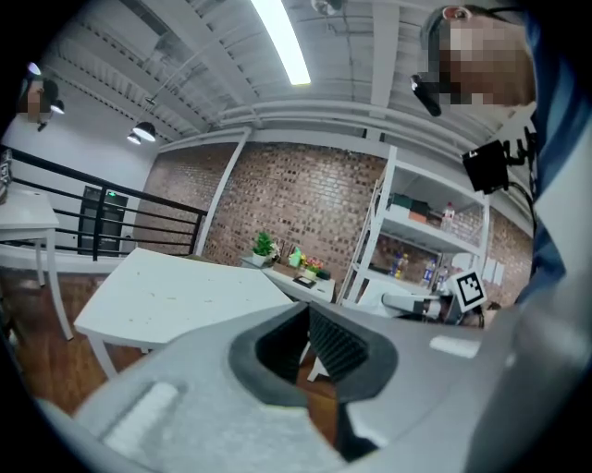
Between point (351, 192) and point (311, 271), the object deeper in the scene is point (351, 192).
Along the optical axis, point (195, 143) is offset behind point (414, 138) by 146 centimetres.
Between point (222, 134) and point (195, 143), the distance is 119 centimetres.
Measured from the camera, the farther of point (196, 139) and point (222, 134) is point (196, 139).
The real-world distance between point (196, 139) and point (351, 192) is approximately 378 centimetres.
